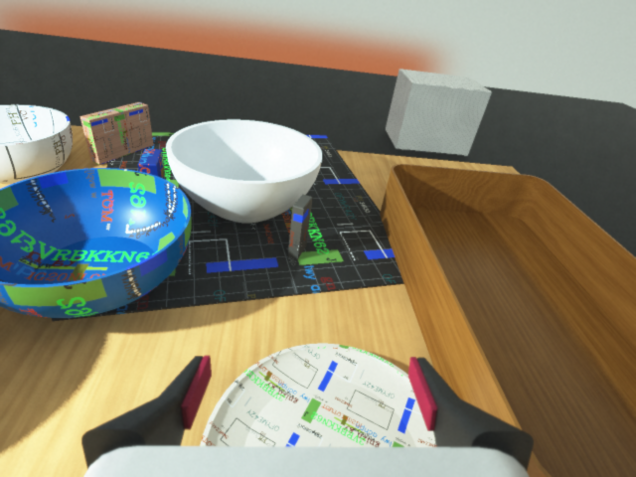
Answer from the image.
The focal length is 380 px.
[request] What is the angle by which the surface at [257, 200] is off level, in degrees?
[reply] 74 deg
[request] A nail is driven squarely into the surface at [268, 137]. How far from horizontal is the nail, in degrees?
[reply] 12 deg
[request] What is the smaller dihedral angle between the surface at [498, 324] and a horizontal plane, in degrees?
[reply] 0 deg
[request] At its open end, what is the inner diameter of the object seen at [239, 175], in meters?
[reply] 0.14m
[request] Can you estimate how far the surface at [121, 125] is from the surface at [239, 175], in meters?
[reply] 0.17m
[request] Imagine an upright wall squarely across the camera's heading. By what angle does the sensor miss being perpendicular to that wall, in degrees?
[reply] 54 deg
